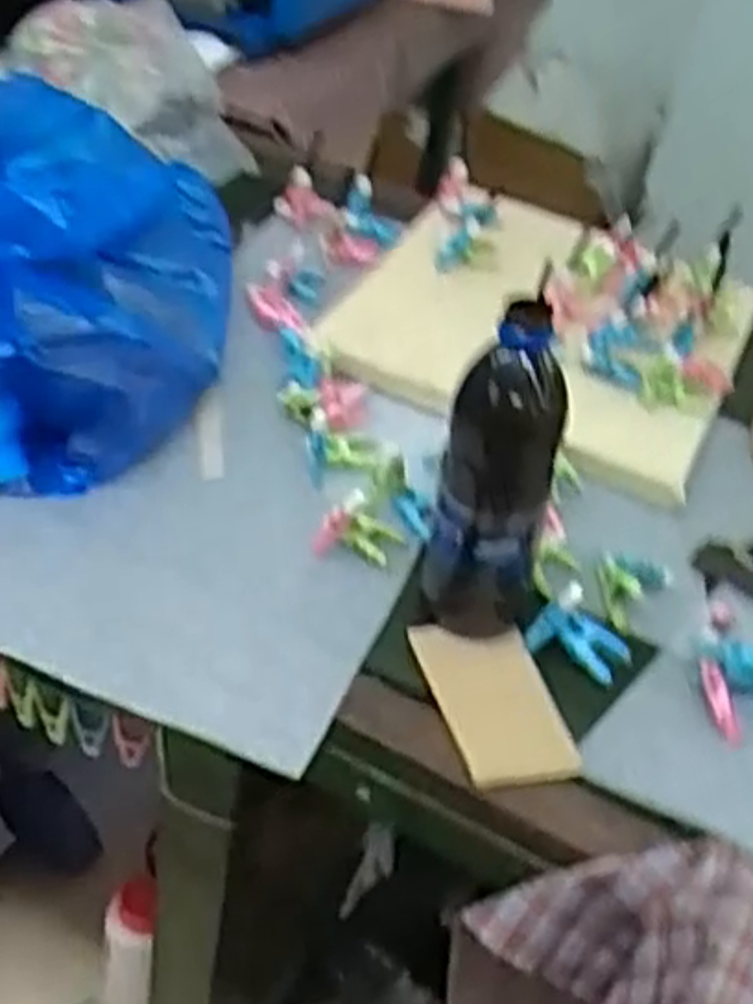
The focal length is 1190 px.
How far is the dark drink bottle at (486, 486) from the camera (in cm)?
67.5
